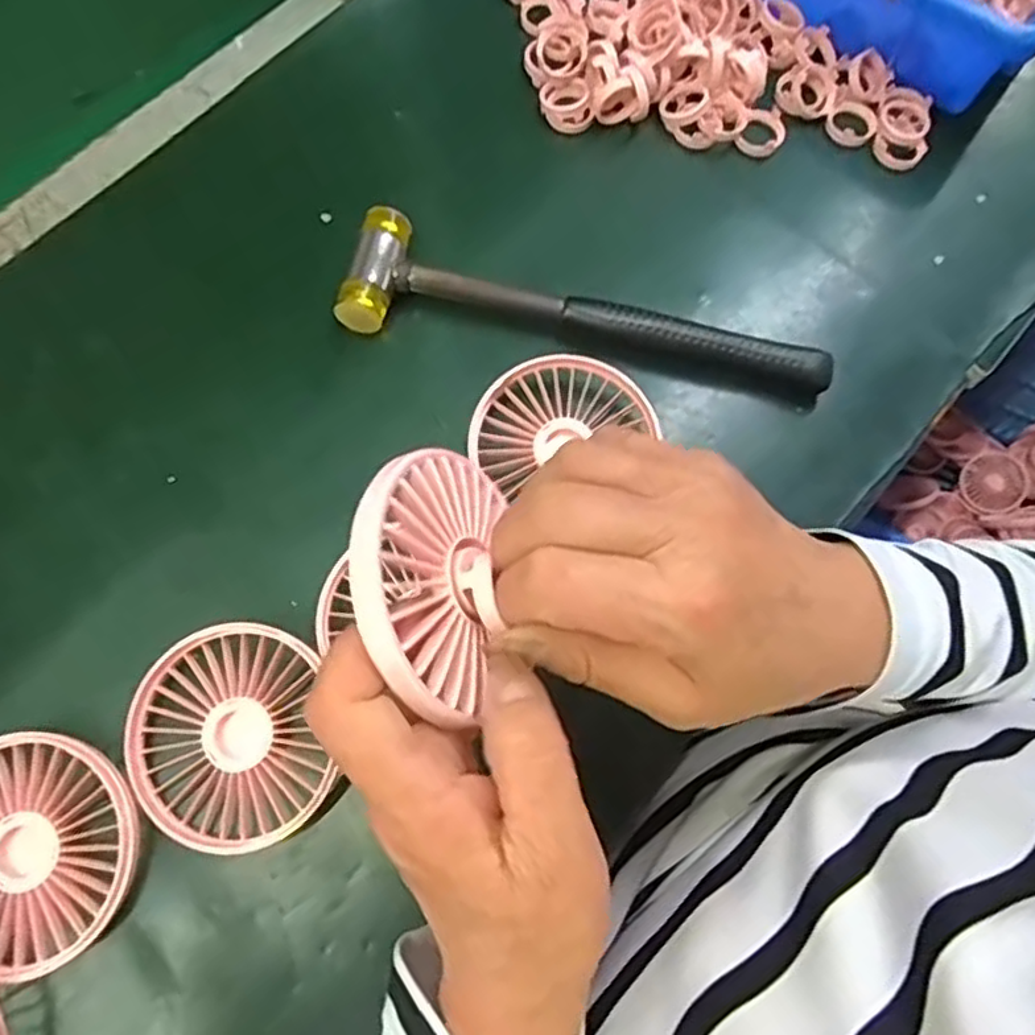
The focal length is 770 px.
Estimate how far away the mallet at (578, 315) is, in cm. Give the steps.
Edge pixels: (357, 242), (821, 394)
True size ≈ 24.5 cm
Apparent size = √((821 − 357)² + (394 − 242)²) = 488 px
Depth = focal length × true size ÷ apparent size = 770 × 24.5 ÷ 488 = 38.7 cm
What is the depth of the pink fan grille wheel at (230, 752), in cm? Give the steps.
Edge pixels: (230, 622), (230, 855)
True size ≈ 9.7 cm
Apparent size = 855 − 622 = 233 px
Depth = focal length × true size ÷ apparent size = 770 × 9.7 ÷ 233 = 32.1 cm
